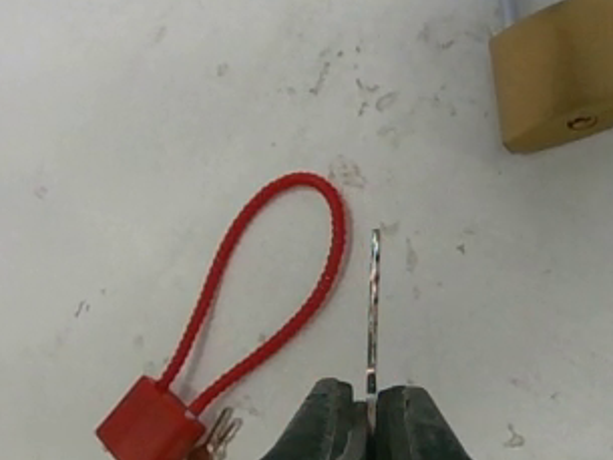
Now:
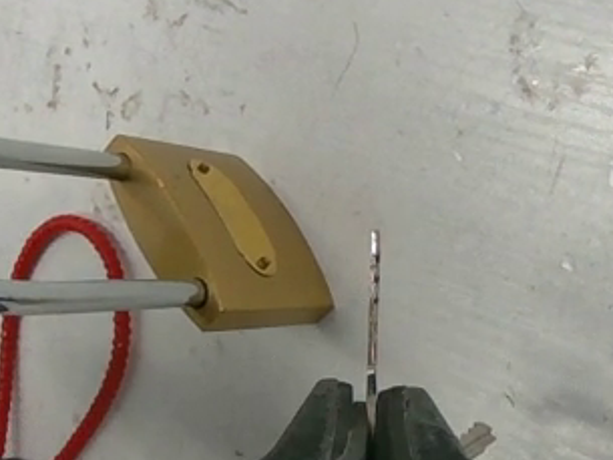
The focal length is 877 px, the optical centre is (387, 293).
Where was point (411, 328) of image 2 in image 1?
[593, 298]
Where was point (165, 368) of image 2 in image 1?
[360, 306]
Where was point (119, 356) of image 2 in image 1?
[322, 288]
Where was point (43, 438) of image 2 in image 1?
[224, 352]
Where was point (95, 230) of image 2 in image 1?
[328, 186]
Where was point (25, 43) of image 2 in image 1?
[303, 43]
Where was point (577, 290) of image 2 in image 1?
out of view
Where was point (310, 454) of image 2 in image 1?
on the gripper
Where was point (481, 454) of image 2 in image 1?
out of view
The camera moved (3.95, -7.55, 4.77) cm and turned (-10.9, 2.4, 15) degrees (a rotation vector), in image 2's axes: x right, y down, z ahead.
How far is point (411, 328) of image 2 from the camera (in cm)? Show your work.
Same point in image 1: (593, 298)
Lens distortion: small
Corrected for the turn = (593, 298) rotated by (10.9, -2.4, -15) degrees = (531, 82)
Parallax in y = 82 - 328 = -246 px
Pixels from centre = 82 - 293 = -211 px
Depth = (focal length * move down - pixels from centre * move ahead) / parallax = (877 * (-7.55) - (-211) * 4.77) / (-246) = (-6621.35 - (-1006.47)) / (-246) = -5614.88 / (-246) = 22.8 cm
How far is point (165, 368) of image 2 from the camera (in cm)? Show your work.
Same point in image 1: (360, 306)
Lens distortion: small
Corrected for the turn = (360, 306) rotated by (10.9, -2.4, -15) degrees = (305, 151)
Parallax in y = 151 - 368 = -217 px
Pixels from centre = 151 - 293 = -142 px
Depth = (focal length * move down - pixels from centre * move ahead) / parallax = (877 * (-7.55) - (-142) * 4.77) / (-217) = (-6621.35 - (-677.34)) / (-217) = -5944.01 / (-217) = 27.4 cm
